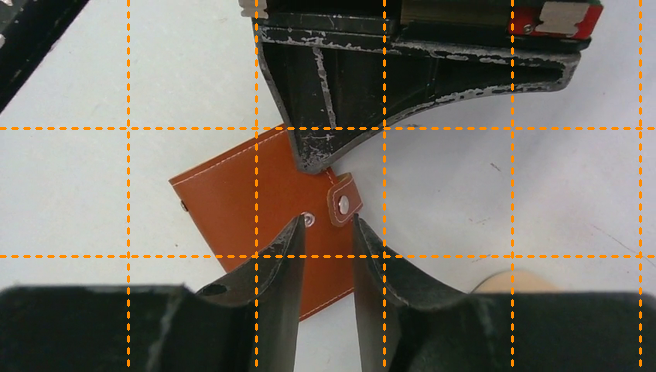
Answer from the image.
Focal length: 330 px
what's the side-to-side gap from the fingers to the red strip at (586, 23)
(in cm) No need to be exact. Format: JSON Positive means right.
{"right_cm": 6}
